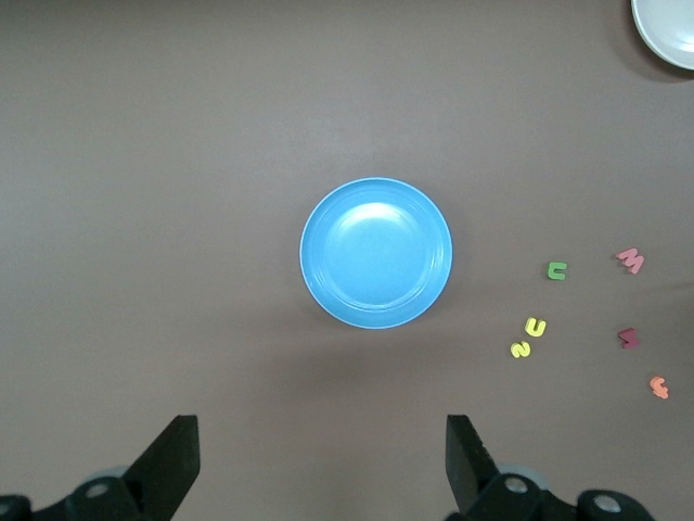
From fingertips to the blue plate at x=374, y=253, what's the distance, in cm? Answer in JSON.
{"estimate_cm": 40.9}
